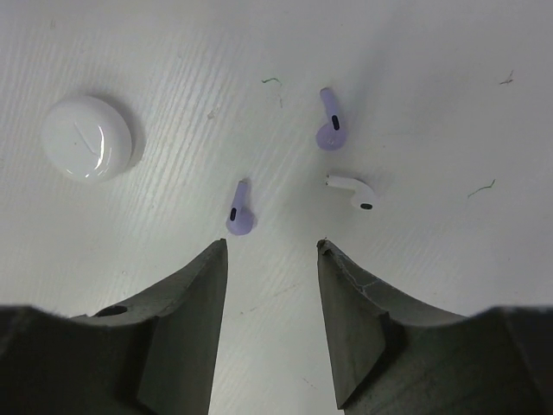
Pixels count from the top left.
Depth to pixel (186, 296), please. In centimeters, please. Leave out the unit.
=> 8.5
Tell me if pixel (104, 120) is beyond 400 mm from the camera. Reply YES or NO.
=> NO
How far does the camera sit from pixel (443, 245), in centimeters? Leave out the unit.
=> 20.8
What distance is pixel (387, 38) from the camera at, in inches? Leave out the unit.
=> 6.9
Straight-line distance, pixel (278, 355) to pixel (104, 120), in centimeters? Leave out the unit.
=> 19.1
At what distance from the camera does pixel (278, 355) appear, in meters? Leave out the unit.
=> 0.243
